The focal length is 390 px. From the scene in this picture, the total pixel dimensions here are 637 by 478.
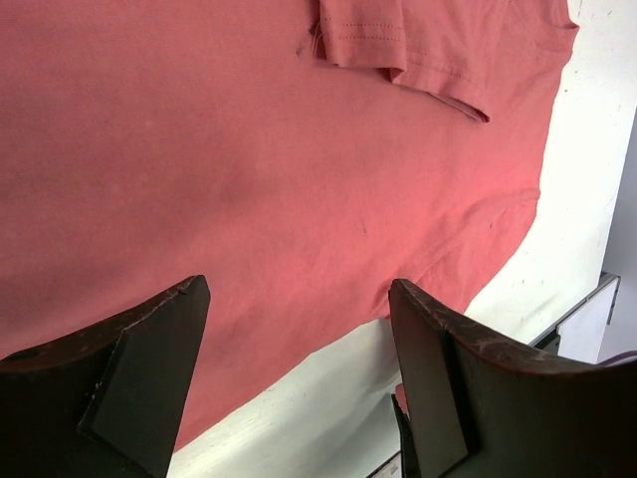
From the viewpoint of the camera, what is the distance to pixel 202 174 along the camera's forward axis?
185mm

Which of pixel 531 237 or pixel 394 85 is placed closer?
pixel 394 85

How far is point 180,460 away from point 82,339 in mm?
177

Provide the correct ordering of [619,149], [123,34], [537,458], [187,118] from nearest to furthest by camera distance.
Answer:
[537,458] → [123,34] → [187,118] → [619,149]

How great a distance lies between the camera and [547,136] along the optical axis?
0.37 meters

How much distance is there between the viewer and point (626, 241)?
58.4 cm

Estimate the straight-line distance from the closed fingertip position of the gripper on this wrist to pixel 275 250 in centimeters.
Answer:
7.5

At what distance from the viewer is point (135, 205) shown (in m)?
0.17

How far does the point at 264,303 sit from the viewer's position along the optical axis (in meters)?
0.23

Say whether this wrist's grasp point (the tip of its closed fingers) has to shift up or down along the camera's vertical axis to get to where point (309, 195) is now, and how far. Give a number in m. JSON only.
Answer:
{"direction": "up", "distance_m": 0.044}

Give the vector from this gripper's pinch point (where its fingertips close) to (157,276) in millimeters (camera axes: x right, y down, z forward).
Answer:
(-68, -1, 37)

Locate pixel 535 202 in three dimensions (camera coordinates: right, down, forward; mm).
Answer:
(216, -38, 372)

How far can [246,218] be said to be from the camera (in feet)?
0.67

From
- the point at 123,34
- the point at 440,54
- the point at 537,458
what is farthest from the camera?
the point at 440,54

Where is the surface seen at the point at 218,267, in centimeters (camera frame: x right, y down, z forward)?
(-4.8, 1.3, 20.4)

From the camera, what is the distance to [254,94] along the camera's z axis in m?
0.19

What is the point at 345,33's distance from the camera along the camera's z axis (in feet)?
0.66

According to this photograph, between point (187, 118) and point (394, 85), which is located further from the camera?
point (394, 85)

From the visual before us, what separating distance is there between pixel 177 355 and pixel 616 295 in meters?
0.75

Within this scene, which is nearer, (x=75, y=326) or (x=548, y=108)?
(x=75, y=326)

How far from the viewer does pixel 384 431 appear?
1.145ft

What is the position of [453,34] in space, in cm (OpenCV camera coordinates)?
(8.9, -13.0, 24.1)

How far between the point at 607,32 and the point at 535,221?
194mm

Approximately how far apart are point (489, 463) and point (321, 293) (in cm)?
18.2

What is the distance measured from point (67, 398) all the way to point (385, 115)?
0.727 ft

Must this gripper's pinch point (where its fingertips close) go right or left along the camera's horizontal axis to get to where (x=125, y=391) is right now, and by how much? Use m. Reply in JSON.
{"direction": "left", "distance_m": 0.037}

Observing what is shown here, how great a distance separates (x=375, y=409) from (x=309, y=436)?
7.0 centimetres
